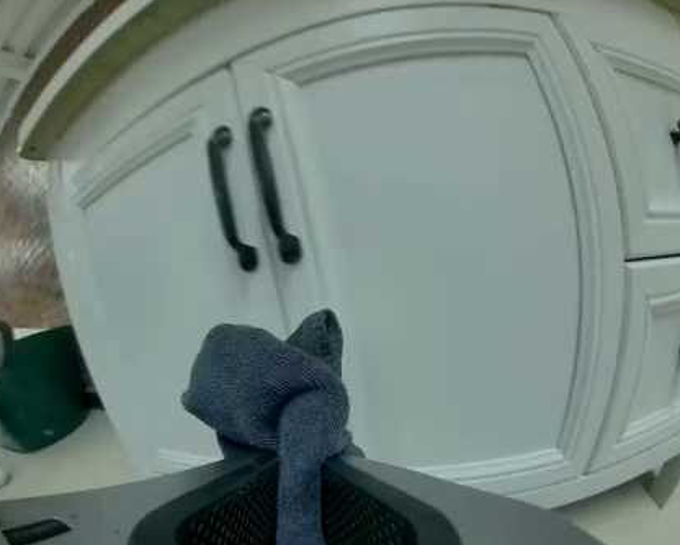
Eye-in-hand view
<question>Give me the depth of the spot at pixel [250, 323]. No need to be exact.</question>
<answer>8 inches</answer>
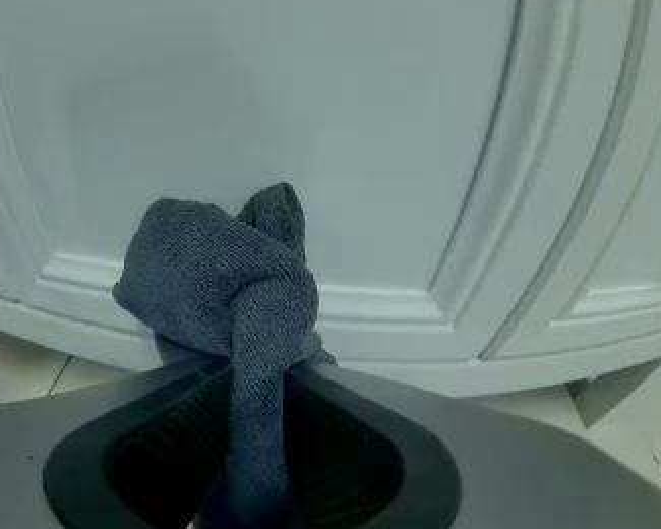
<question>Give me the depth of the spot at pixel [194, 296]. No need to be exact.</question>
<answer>4 inches</answer>
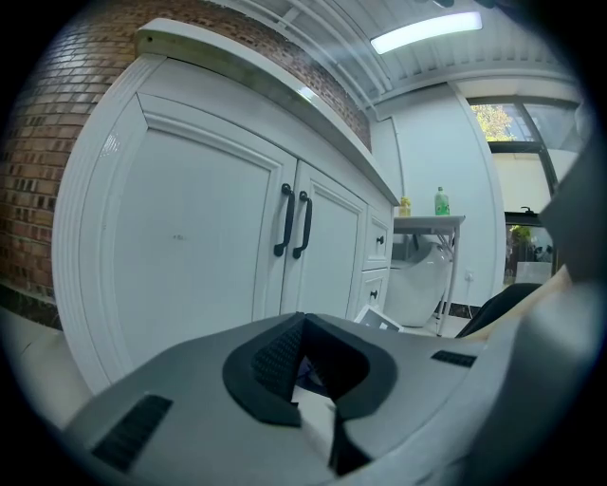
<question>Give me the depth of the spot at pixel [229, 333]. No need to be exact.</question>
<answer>3 inches</answer>
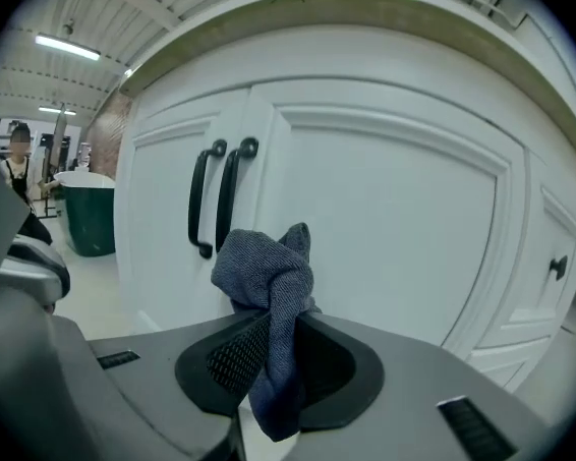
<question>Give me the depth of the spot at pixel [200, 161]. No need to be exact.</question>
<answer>5 inches</answer>
